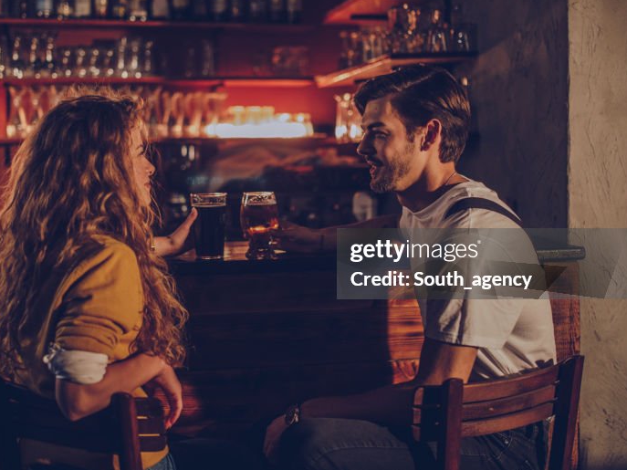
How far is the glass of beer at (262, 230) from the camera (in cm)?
196.3
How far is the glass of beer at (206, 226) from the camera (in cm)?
192.6
